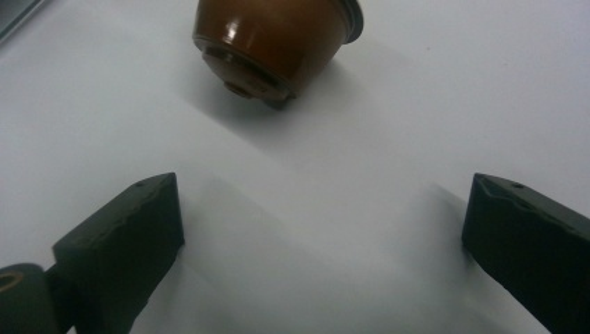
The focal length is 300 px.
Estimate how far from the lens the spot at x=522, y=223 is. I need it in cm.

About 6.6 cm

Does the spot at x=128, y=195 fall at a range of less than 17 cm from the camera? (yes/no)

Yes

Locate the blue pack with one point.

This image doesn't seem to have a blue pack in it.

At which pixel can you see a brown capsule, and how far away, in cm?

x=278, y=35, 8.0 cm

